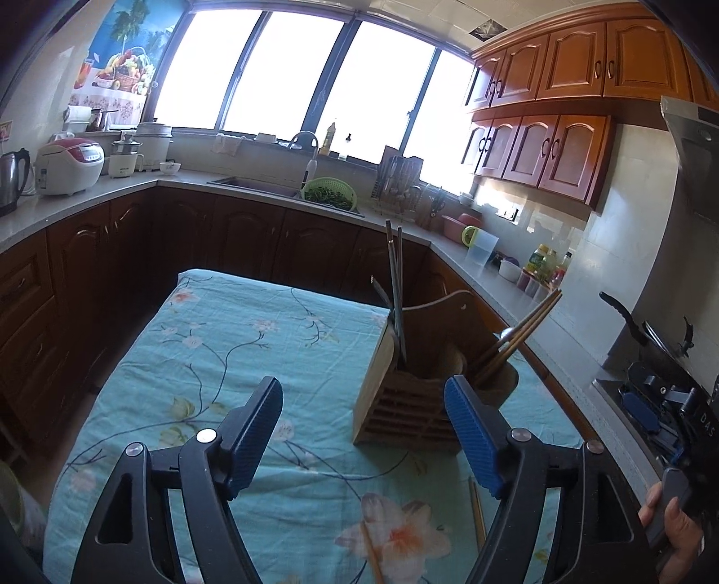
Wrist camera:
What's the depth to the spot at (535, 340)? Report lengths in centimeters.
Looks like 65.4 cm.
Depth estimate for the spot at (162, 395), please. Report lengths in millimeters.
Approximately 251 mm.
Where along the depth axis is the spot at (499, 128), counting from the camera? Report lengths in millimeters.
I'd estimate 1429 mm.
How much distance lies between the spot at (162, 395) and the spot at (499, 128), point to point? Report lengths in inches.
Around 82.7 in, point to point.
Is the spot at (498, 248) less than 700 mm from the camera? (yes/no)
no
